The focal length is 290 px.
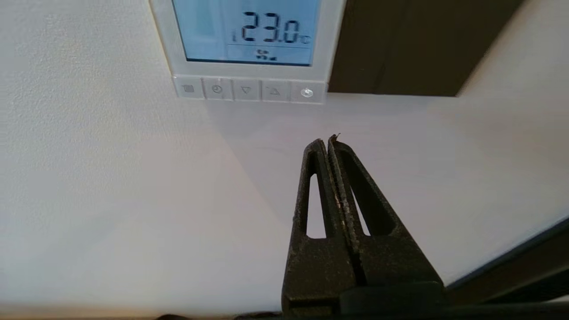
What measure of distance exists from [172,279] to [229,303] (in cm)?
17.2

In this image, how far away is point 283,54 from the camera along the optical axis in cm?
14.3

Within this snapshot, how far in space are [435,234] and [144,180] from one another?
34.4 cm

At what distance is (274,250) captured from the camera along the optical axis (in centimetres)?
39.0

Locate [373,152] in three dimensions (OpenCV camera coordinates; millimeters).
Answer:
(70, -8, 232)

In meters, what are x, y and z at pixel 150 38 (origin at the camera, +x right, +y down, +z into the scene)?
(-0.073, -0.067, 0.154)

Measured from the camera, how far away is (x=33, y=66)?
17.2 cm

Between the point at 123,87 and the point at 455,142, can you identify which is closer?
the point at 123,87

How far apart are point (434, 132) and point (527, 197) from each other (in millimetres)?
173

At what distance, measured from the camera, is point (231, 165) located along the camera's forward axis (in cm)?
24.8

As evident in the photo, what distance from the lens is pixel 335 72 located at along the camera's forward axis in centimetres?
15.8

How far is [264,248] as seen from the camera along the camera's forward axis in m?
0.387

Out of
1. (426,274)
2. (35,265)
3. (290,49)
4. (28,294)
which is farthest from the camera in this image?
(28,294)

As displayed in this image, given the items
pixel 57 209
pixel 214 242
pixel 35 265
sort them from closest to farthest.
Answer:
pixel 57 209
pixel 214 242
pixel 35 265

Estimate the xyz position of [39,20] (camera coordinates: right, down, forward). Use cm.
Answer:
(-13.0, -7.5, 15.0)

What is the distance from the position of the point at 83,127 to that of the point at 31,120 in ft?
0.116

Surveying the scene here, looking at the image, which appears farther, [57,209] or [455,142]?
[57,209]

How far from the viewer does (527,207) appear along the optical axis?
313 millimetres

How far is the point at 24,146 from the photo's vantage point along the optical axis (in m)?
0.227

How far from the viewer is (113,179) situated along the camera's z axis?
0.863ft

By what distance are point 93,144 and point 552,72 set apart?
32.6cm

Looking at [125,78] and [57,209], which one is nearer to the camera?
[125,78]

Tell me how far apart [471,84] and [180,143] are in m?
0.208
